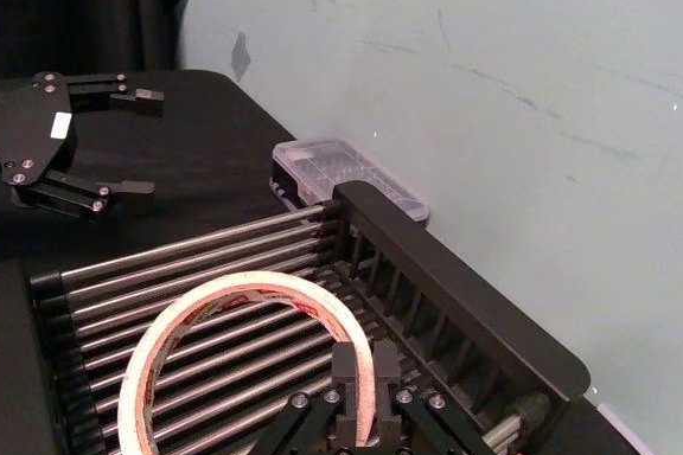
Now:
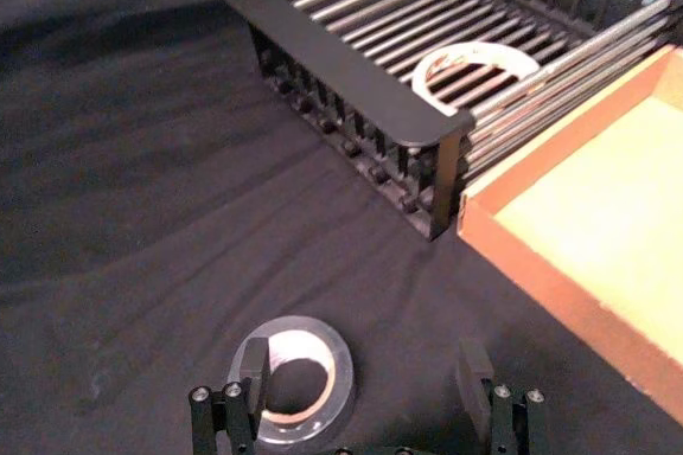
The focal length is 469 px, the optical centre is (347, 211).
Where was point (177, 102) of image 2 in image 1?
out of view
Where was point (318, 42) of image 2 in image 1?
[12, 433]
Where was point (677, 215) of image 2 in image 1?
out of view
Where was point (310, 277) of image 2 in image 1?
out of view
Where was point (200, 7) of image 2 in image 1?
[16, 218]
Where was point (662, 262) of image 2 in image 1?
out of view
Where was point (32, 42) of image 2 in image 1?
out of view
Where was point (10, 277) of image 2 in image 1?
out of view
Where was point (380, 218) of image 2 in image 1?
out of view
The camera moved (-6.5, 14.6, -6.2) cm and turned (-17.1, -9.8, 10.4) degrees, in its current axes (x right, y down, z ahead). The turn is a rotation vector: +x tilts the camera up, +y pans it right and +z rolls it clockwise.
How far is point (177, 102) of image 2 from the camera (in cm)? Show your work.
In image 1: out of view, so can't triangulate
Depth ≈ 40.1 cm
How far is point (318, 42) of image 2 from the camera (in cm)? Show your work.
In image 1: (12, 433)
Lens distortion: small
Corrected for the turn = (12, 433) rotated by (17.1, 9.8, -10.4) degrees = (170, 307)
Parallax in y = 307 - 42 = 265 px
Pixels from centre = 307 - 211 = 96 px
Depth = (focal length * move down - pixels from centre * move ahead) / parallax = (469 * 14.6 - 96 * (-6.2)) / 265 = (6847.4 - (-595.2)) / 265 = 7442.6 / 265 = 28.1 cm
